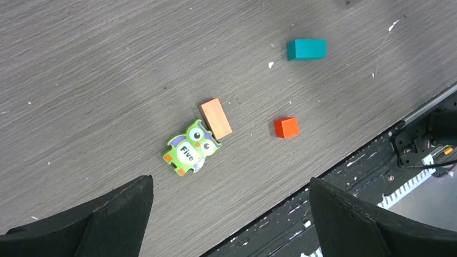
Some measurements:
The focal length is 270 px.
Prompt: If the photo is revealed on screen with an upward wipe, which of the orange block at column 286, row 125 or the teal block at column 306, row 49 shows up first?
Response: the orange block

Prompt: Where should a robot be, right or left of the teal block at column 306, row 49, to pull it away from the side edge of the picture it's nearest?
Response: left

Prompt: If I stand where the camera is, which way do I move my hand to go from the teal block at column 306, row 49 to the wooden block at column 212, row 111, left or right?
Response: left

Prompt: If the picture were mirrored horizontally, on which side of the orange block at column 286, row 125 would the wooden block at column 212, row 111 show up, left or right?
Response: right

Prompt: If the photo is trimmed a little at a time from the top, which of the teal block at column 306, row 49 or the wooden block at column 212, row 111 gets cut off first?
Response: the teal block

